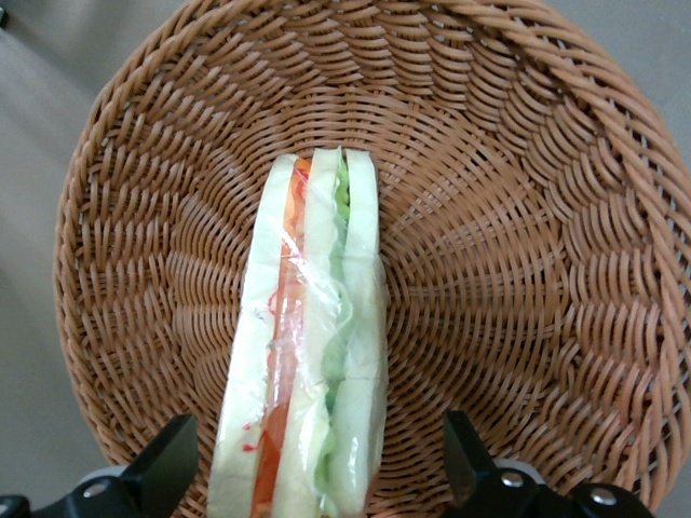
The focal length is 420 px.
Which is at less depth: the surface at <192, 220> or the sandwich at pixel <307, 368>?
Answer:
sandwich at pixel <307, 368>
Depth reading at the surface at <333, 499>, in centimeters? A rough figure will do.
Answer:
12
farther from camera: the surface at <497, 339> than the surface at <596, 191>?
Answer:
yep
Estimate the camera's range to the surface at <495, 377>. In centimeters, please. A rough figure will do.
Answer:
21
distance from camera to the surface at <287, 364>, in centimeters? A rough figure will do.
Answer:
13
what depth is the surface at <460, 353> at
In centimeters, please. A rough figure will do.
Answer:
21
how far apart the sandwich at pixel <307, 368> and the surface at <497, 339>
In centimeters, please. A rough figure will do.
Answer:
11
